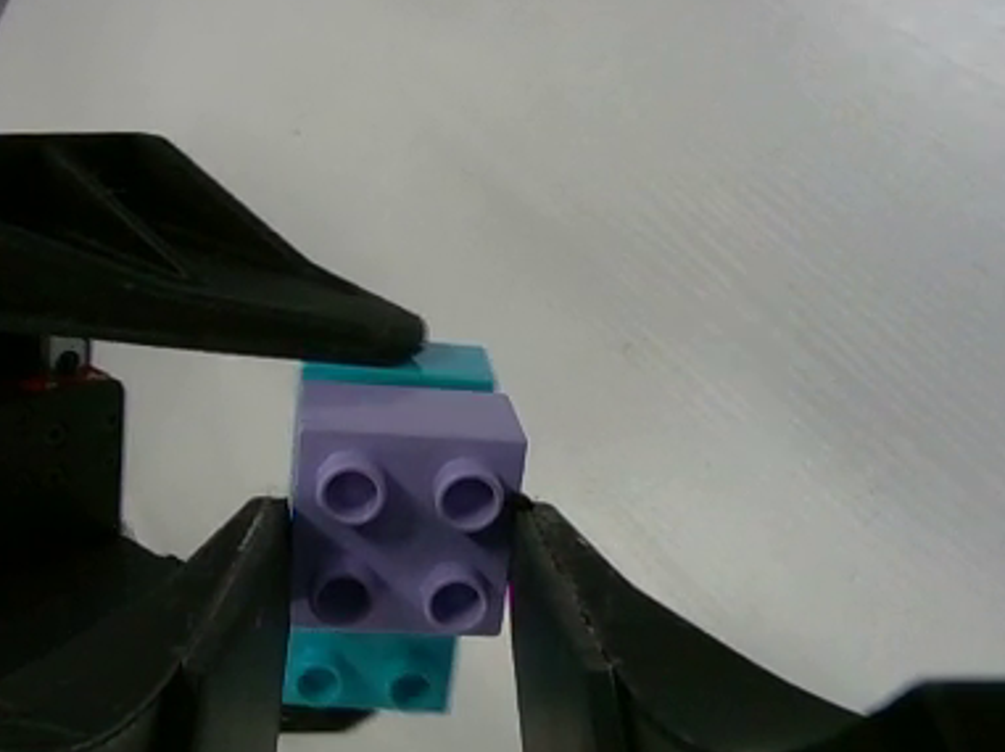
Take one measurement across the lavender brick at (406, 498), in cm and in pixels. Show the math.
Actual span ≈ 3.5 cm
Edges: (399, 630), (413, 388)
Apparent span = √((413 - 399)² + (630 - 388)²) = 242 px
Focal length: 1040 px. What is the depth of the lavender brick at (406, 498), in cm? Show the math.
Depth = focal length × actual span / apparent span = 1040 × 3.5 / 242 = 15.0 cm
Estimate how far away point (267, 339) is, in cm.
16.4
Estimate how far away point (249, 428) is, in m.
0.507
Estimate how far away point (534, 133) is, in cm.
41.9
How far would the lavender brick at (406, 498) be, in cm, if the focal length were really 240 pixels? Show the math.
Depth = focal length × actual span / apparent span = 240 × 3.5 / 242 = 3.5 cm
